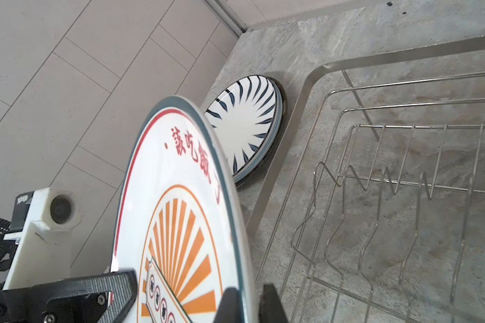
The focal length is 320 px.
(1) how far left or right do the fingers have to go to be in line with the top plate at [181, 234]
A. 3.2 centimeters left
B. 3.2 centimeters right
Solution: A
(2) Does the TCP fall short of the dish rack at [484, 240] after 5.7 centimeters along its heading?
A. No
B. Yes
Solution: B
(3) Forward gap along the tool axis between gripper tips and the top plate at [181, 234]?
A. 5.2 centimeters
B. 8.3 centimeters
C. 3.3 centimeters
D. 13.3 centimeters
Solution: A
